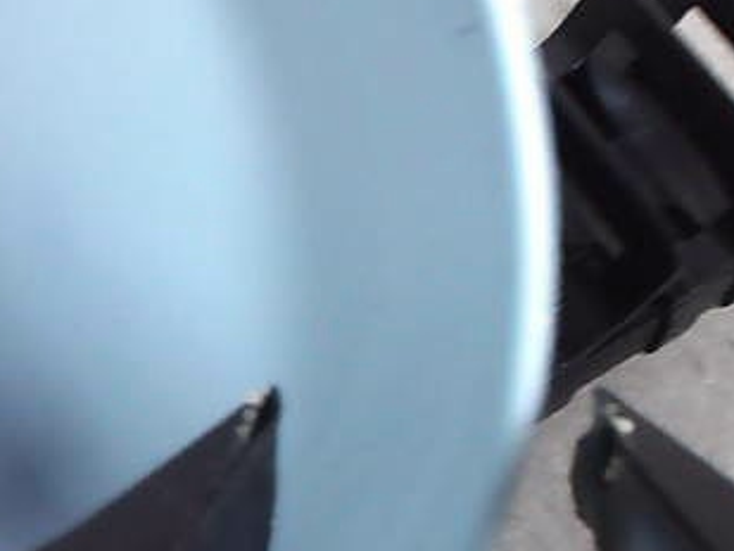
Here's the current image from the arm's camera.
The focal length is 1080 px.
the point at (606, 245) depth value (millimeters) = 320
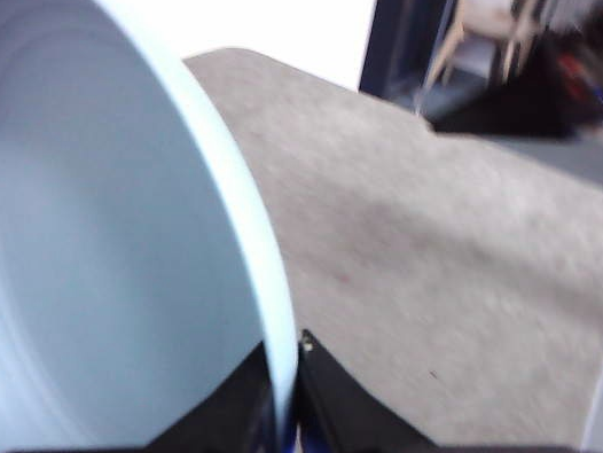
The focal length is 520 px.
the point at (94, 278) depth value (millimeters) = 189
